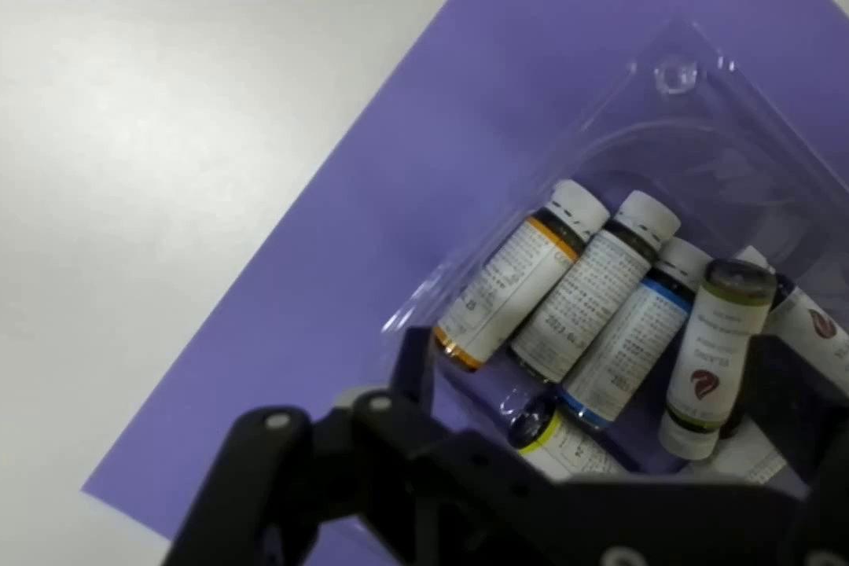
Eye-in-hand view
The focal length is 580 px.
Question: how far the small bottle @ (541, 250) from the plastic container @ (685, 138)
Answer in a sentence.
Answer: They're about 7.7cm apart.

Question: How far does the camera sit from the small bottle @ (541, 250)? Answer in a sentence.
Answer: I'd estimate 20.3cm.

Question: Can I get the width of the small bottle @ (541, 250)? Tell me briefly.
Answer: The small bottle @ (541, 250): about 2.3cm.

